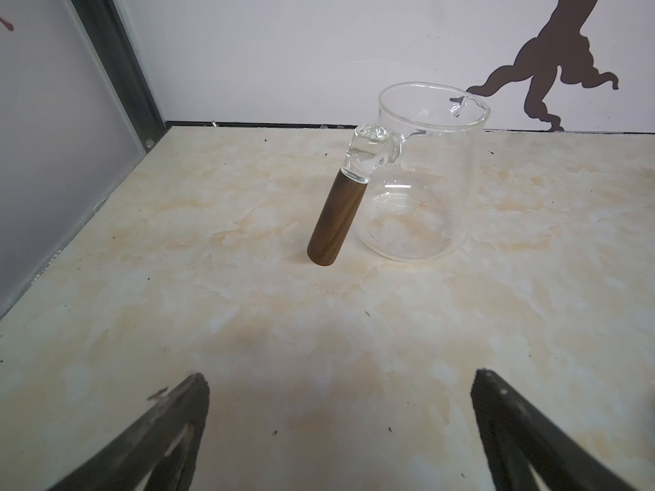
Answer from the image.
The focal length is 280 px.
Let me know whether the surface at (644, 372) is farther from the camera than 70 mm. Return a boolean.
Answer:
true
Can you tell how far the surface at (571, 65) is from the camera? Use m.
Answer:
0.37
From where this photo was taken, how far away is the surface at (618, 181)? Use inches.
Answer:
12
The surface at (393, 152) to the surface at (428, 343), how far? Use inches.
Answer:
5
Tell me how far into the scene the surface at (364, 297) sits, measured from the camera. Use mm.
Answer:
212
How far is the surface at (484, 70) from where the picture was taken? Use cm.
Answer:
38
